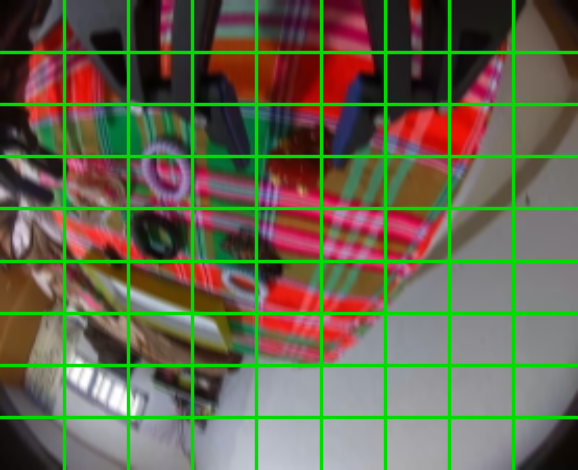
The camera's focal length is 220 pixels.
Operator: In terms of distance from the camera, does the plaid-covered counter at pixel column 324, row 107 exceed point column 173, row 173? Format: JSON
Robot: {"estimate": false}
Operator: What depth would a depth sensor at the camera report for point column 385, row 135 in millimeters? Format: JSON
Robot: {"estimate_mm": 118}
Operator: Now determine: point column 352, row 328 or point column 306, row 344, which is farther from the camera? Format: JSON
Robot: {"estimate": "point column 306, row 344"}
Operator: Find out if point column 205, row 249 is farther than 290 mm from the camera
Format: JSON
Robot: {"estimate": false}
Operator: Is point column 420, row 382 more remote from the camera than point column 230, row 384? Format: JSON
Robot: {"estimate": false}
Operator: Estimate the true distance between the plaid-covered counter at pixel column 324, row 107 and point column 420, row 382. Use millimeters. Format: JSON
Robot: {"estimate_mm": 820}
